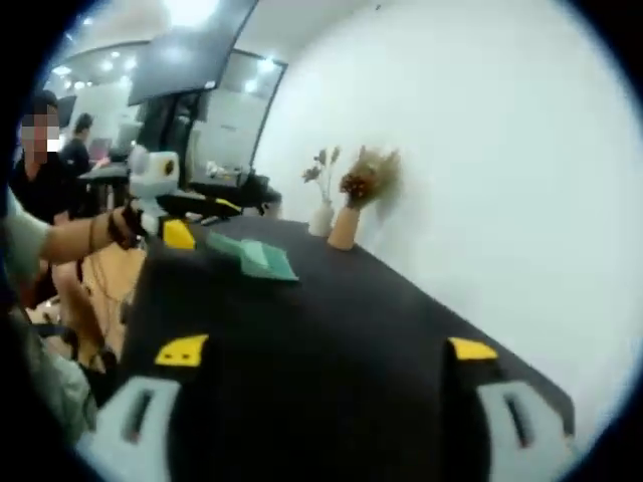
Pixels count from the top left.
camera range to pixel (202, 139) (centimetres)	193
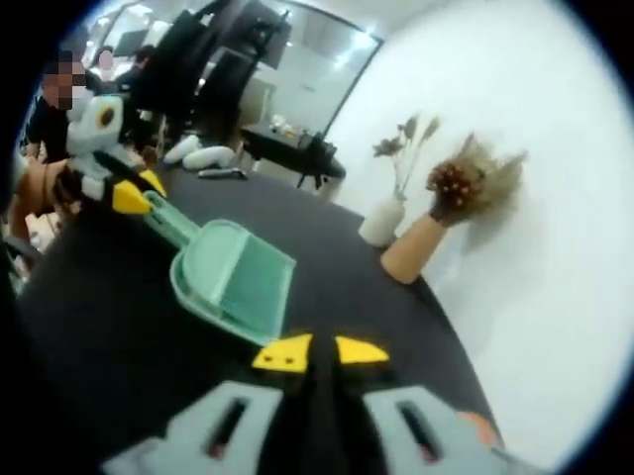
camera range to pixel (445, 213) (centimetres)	33
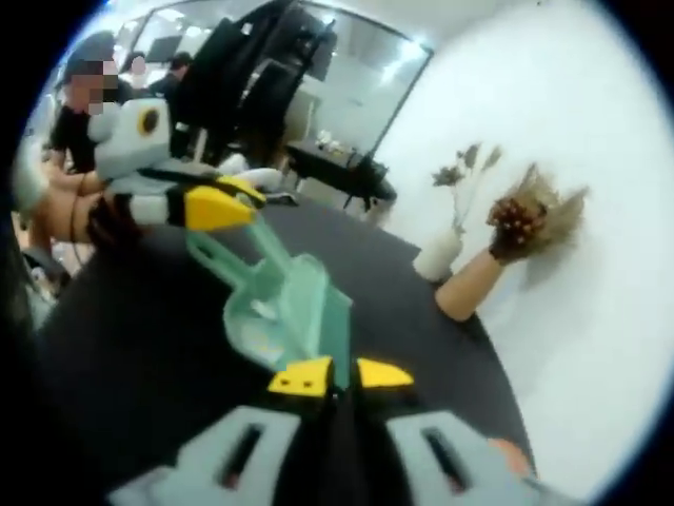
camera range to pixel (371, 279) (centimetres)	36
